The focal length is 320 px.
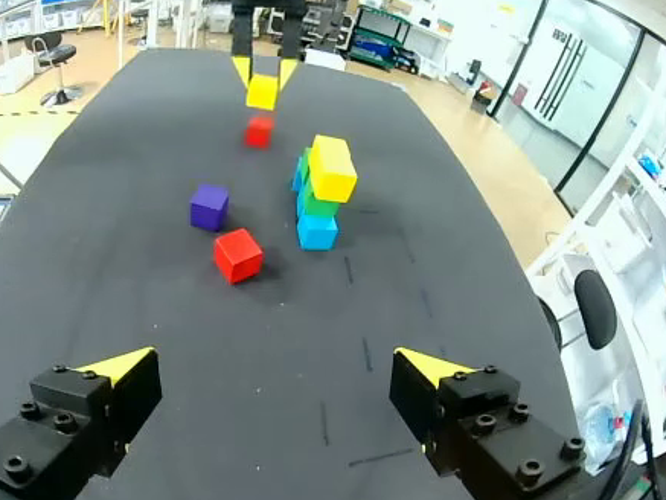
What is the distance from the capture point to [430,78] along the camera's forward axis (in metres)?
4.163

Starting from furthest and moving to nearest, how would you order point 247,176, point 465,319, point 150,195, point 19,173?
point 19,173
point 247,176
point 465,319
point 150,195

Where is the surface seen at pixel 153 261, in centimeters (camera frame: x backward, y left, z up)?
(-25.3, 15.8, -1.1)

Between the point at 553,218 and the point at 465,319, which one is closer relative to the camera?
the point at 465,319

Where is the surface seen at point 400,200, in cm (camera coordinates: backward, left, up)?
(-42.8, -9.2, 6.6)

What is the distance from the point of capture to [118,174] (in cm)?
30.1

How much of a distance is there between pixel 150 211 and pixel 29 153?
6.348ft

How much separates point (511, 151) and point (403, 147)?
3437mm

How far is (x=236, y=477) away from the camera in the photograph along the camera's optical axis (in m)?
0.170

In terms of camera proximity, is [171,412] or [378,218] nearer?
[171,412]

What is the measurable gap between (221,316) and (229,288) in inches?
1.08

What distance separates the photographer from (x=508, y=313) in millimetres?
356

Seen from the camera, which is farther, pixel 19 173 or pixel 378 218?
pixel 19 173

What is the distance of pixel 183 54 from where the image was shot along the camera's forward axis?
57.8cm

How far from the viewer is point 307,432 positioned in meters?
0.208

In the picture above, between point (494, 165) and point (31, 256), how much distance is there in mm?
3199

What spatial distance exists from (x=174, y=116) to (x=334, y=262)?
324mm

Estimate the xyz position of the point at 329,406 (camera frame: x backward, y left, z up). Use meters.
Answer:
(-0.226, -0.001, -0.119)

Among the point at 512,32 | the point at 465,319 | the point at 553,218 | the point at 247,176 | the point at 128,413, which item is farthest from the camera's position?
the point at 512,32

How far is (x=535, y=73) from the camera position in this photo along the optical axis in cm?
331.0

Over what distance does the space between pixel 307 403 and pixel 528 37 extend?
5.073 m

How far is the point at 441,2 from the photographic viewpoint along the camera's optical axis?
342.9 centimetres

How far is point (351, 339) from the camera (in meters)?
0.271
